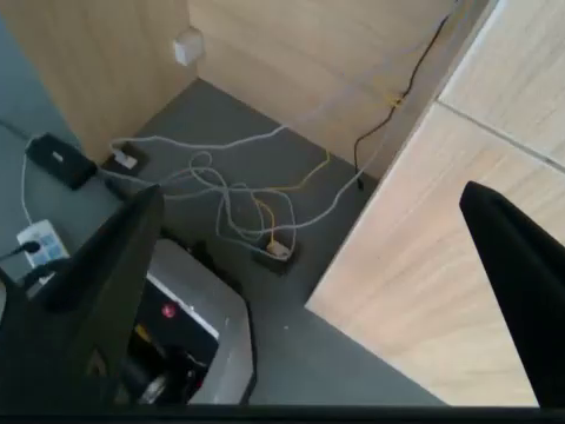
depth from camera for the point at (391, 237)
496mm
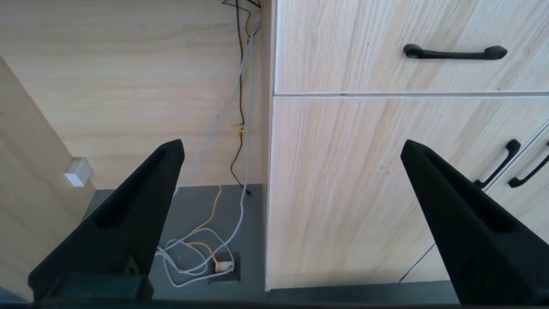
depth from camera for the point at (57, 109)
988mm
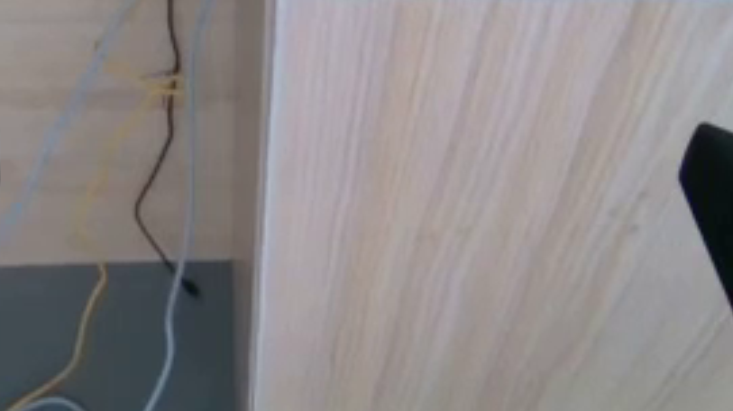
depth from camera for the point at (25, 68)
1011mm
